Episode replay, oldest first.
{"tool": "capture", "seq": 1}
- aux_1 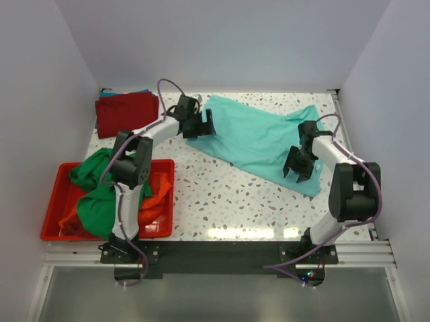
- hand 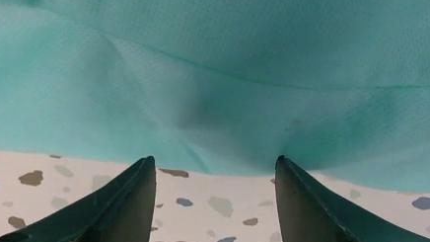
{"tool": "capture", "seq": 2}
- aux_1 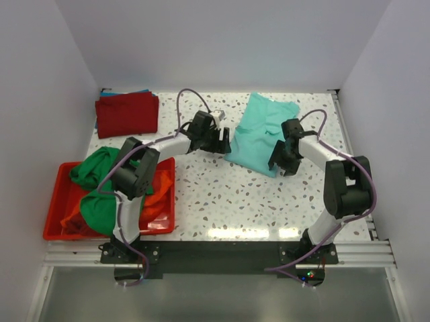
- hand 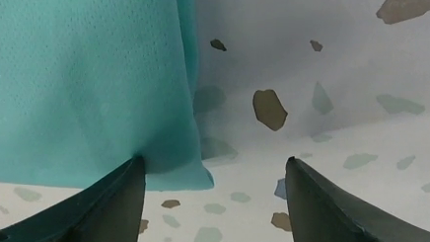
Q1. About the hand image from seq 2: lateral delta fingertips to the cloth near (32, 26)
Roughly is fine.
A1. It comes to 0.06 meters left.

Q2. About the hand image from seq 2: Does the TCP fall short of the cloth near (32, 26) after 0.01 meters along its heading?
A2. yes

